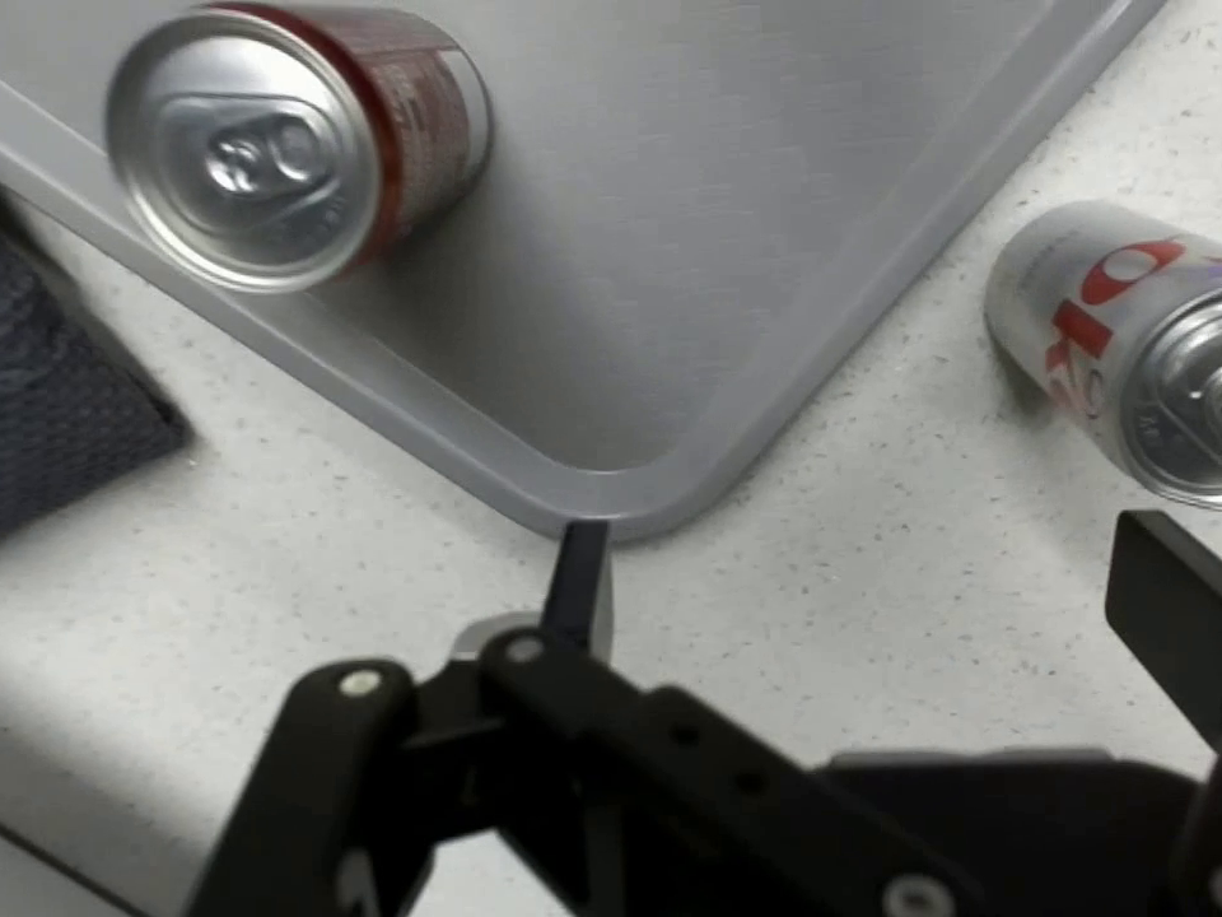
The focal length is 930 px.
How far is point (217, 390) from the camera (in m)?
0.320
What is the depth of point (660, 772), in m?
0.085
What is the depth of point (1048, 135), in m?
0.282
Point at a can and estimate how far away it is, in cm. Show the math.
Location: (1086, 306)
Edge pixels: (1126, 472), (1213, 243)
Apparent size = √((1213 - 1126)² + (472 - 243)²) = 245 px
Physical size ≈ 5.6 cm
Distance = focal length × physical size / apparent size = 930 × 5.6 / 245 = 21.3 cm
